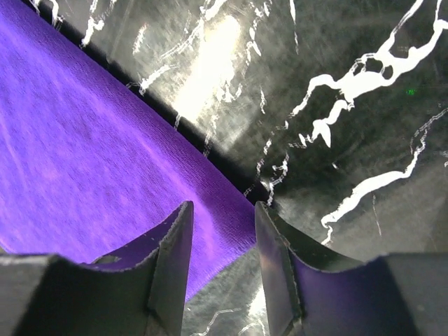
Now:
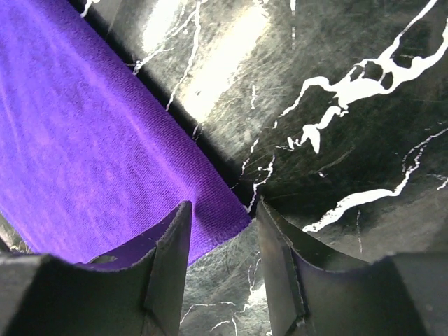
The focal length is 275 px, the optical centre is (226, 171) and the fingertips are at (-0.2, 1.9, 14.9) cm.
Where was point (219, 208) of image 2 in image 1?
[237, 216]
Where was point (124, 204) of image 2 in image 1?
[141, 225]
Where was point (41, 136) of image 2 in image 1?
[49, 171]
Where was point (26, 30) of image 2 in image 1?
[28, 71]
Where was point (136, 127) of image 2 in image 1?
[148, 149]
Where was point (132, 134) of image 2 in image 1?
[144, 155]
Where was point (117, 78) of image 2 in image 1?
[125, 104]
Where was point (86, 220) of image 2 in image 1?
[102, 247]
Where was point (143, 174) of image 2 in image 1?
[159, 193]
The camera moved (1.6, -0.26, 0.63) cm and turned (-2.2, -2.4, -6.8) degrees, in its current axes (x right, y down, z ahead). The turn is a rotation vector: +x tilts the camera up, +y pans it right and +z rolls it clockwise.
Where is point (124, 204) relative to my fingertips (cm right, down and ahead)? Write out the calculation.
Match in image 1: (141, 225)
Lens distortion: small
Without the rotation = (141, 225) rotated by (2.2, 2.4, 6.8) degrees = (149, 204)
Disparity in x = 149 - 124 = 25 px
Pixels from centre = 149 - 226 = -77 px
Depth = (focal length * move right - pixels from centre * move ahead) / disparity = (275 * 1.6 - (-77) * 0.63) / 25 = (440 - (-48.51)) / 25 = 488.51 / 25 = 19.5 cm
Right of the camera = (x - centre x) * depth / focal length = (124 - 226) * 19.5 / 275 = -7.2 cm
Down from the camera = (y - centre y) * depth / focal length = (204 - 171) * 19.5 / 275 = 2.3 cm
Offset = (right, down, depth) - fingertips = (-7.2, 2.3, 19.5) - (-0.2, 1.9, 14.9) = (-7.0, 0.4, 4.6) cm
Would the fingertips close on that exact spot? no
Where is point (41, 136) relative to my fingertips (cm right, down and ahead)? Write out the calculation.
Match in image 1: (49, 171)
Lens distortion: small
Without the rotation = (49, 171) rotated by (2.2, 2.4, 6.8) degrees = (66, 141)
Disparity in x = 66 - 41 = 25 px
Pixels from centre = 66 - 226 = -160 px
Depth = (focal length * move right - pixels from centre * move ahead) / disparity = (275 * 1.6 - (-160) * 0.63) / 25 = (440 - (-100.8)) / 25 = 540.8 / 25 = 21.6 cm
Right of the camera ~ -14.7 cm
Down from the camera ~ -2.8 cm
Offset = (right, down, depth) - fingertips = (-14.7, -2.8, 21.6) - (-0.2, 1.9, 14.9) = (-14.5, -4.7, 6.7) cm
Would the fingertips close on that exact spot? no
